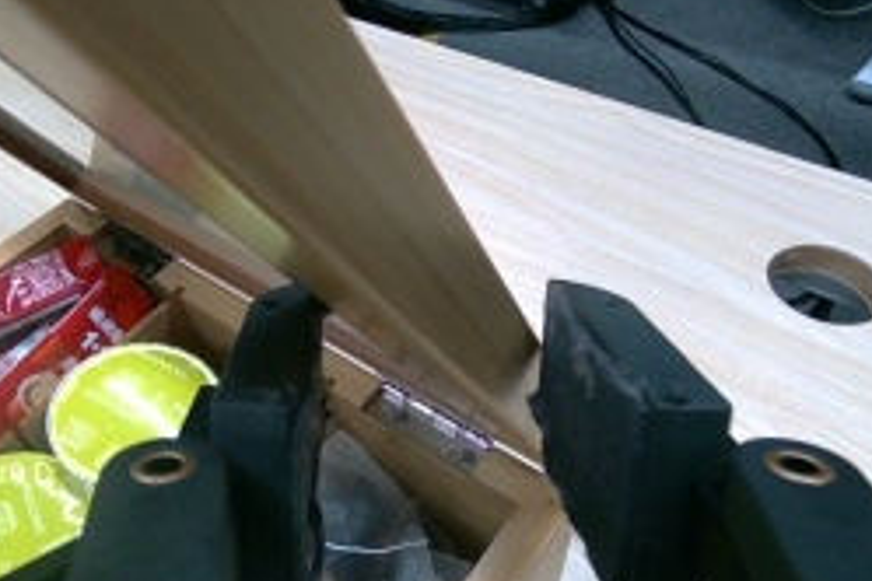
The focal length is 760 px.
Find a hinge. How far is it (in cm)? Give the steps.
Position in the image: (407, 414)
Edge pixels: (375, 394), (480, 457)
Span in pixels = sqrt((480 - 375)**2 + (457 - 394)**2) = 122 px
Real span ~ 3.6 cm
Distance from the camera = focal length * real span / span in pixels = 760 * 3.6 / 122 = 22.4 cm
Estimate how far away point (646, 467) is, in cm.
7.2
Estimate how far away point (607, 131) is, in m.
0.433
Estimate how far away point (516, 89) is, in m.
0.471
